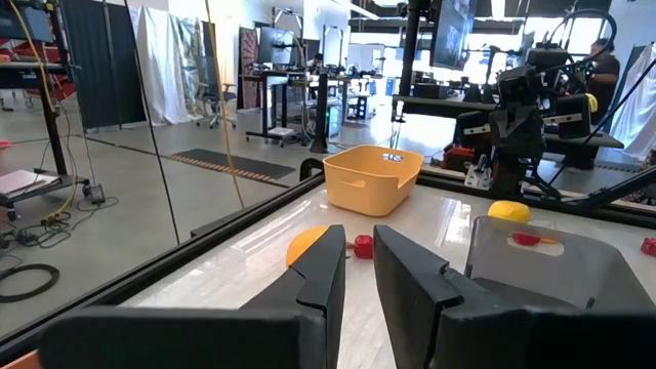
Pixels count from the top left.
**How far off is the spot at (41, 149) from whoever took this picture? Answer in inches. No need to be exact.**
Roughly 143 in from the viewpoint.

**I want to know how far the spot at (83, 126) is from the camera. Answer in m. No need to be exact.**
It's roughly 4.36 m from the lens.

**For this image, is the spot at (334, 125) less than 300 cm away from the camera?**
no

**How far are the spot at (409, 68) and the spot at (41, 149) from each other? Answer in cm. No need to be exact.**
Close to 420 cm.

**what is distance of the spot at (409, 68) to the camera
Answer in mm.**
The spot at (409, 68) sits about 1362 mm away.

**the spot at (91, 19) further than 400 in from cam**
no

